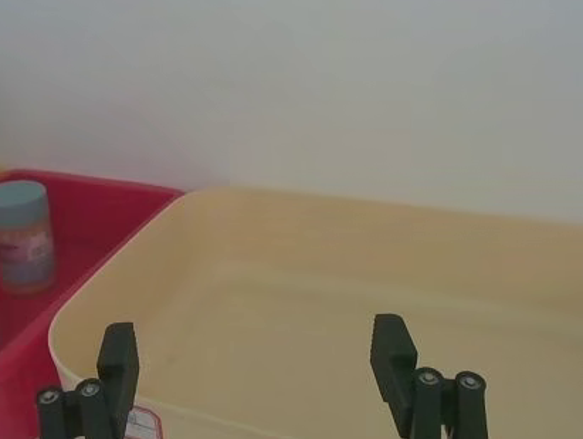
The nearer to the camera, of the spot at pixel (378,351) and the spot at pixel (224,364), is the spot at pixel (378,351).
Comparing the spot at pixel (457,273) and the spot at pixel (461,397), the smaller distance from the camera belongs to the spot at pixel (461,397).
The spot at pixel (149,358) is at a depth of 36.9 centimeters.
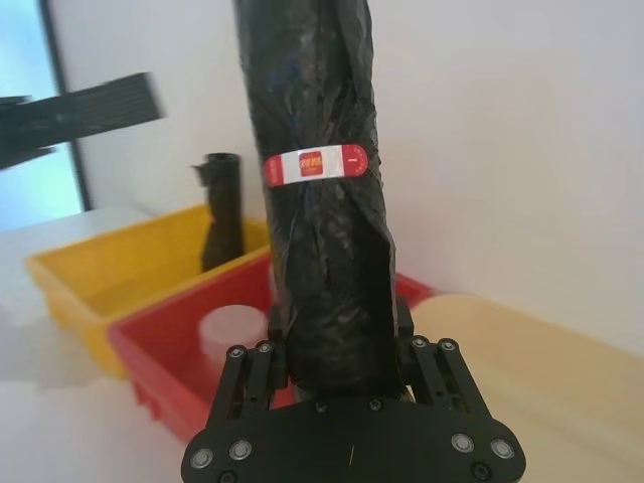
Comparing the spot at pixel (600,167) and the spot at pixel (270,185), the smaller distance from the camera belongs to the spot at pixel (270,185).
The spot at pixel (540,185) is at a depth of 30.0 centimeters.
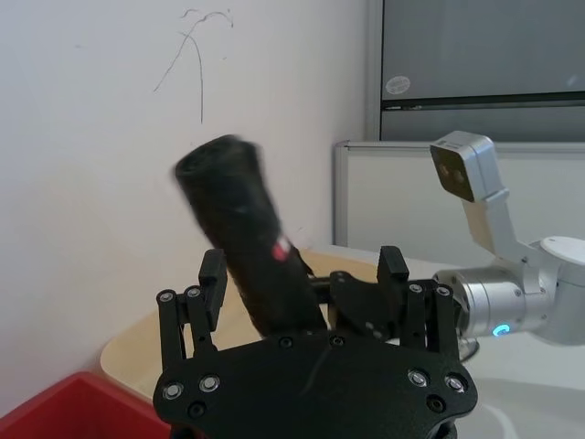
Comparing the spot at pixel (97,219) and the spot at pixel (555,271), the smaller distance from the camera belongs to the spot at pixel (555,271).
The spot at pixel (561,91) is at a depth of 109.8 centimeters.
